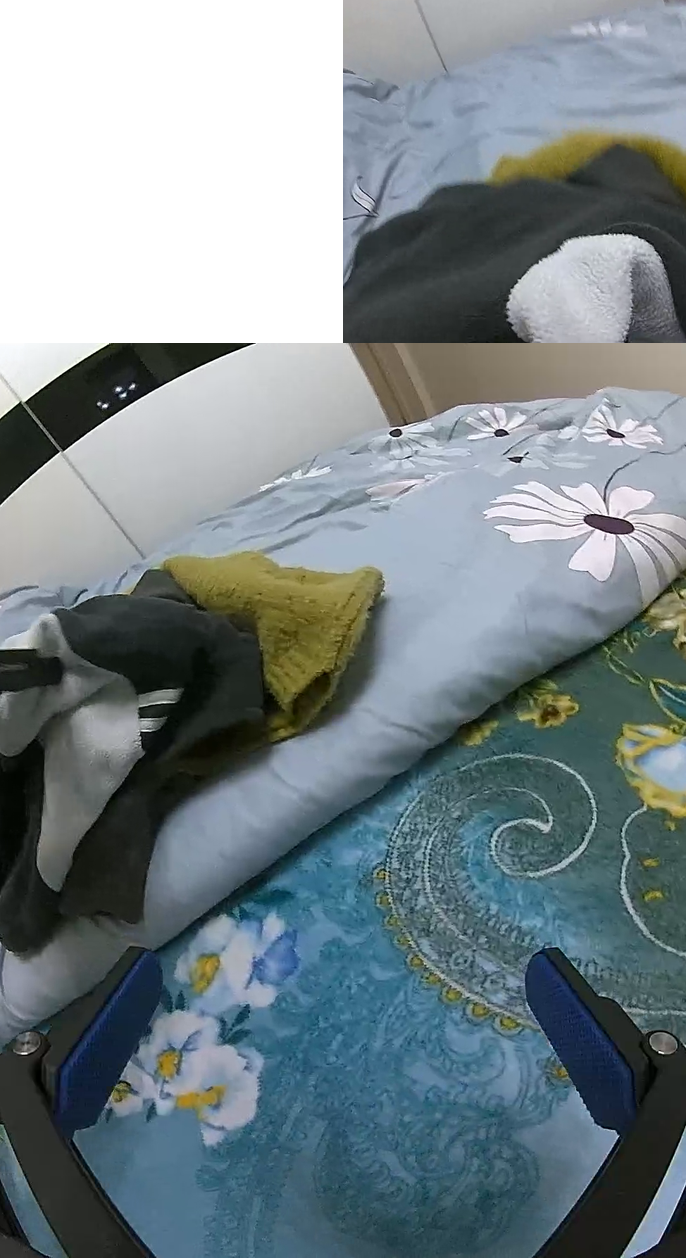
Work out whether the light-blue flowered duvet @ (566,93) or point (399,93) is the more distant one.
point (399,93)

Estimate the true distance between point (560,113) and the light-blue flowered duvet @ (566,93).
approx. 7.8 cm

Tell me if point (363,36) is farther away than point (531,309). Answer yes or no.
yes

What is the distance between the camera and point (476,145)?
approx. 55.8 cm

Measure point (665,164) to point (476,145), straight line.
approx. 37.9 cm

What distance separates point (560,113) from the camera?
approx. 55.7 cm

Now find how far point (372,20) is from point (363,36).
approx. 6.5 cm

